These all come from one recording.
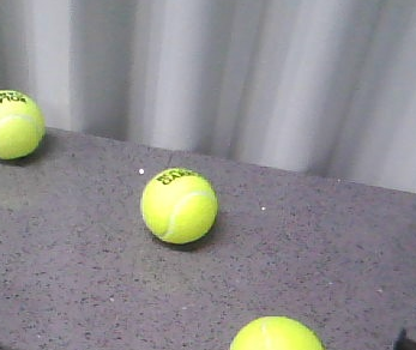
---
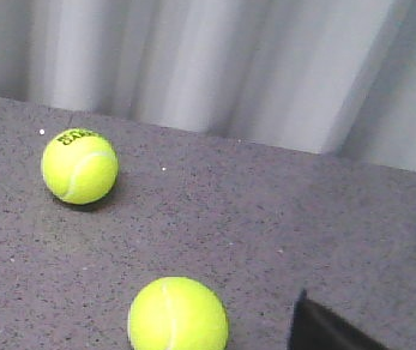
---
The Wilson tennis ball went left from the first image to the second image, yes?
yes
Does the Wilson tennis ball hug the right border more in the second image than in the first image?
no
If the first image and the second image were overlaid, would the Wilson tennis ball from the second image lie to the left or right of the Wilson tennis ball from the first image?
left
